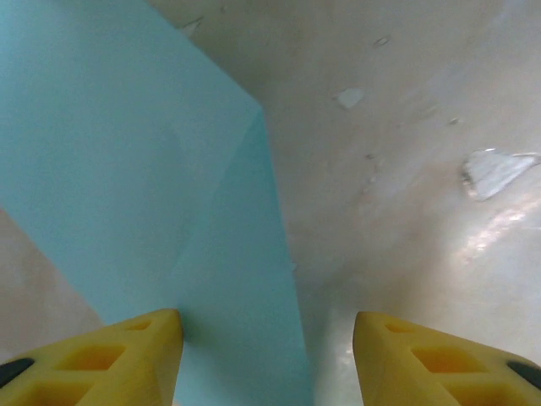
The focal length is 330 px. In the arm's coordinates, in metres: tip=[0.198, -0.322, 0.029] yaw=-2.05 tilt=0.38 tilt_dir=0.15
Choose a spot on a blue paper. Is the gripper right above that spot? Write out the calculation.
Blue paper: at (136, 168)
Spot straight below the gripper: (279, 302)
Error right in the picture ≈ -0.051 m
Error up in the picture ≈ 0.043 m
Picture right, in the arm's axes = (cos(yaw), sin(yaw)) = (cos(-2.05), sin(-2.05)) = (-0.461, -0.887)
Picture up, in the arm's axes = (-sin(yaw), cos(yaw)) = (0.887, -0.461)
Move = error right × picture right + error up × picture up = -0.051 × (-0.461, -0.887) + 0.043 × (0.887, -0.461) = (0.062, 0.025) m
New position = tip + move = (0.198, -0.322) + (0.062, 0.025) = (0.260, -0.297) m
Distance to move = √(0.062² + 0.025²) = 0.067 m
Lined up (within 0.02 m)? 0.067 ≥ 0.02, so no
